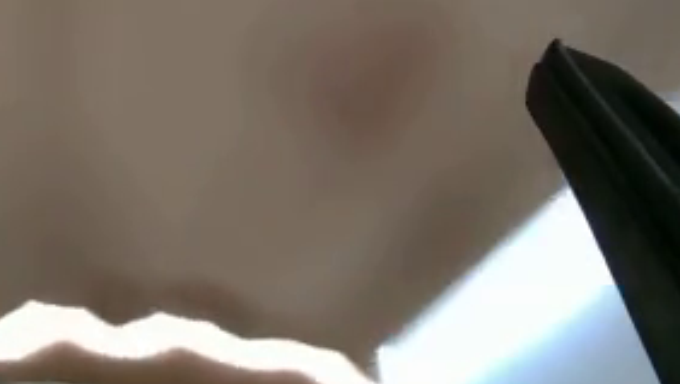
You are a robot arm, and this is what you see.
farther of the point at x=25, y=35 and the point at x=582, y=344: The point at x=582, y=344
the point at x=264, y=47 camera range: 64.1 cm
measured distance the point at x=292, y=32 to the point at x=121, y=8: 14.0 cm
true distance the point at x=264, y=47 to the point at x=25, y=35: 19.9 cm
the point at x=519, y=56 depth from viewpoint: 67.0 cm
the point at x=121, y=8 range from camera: 59.2 cm
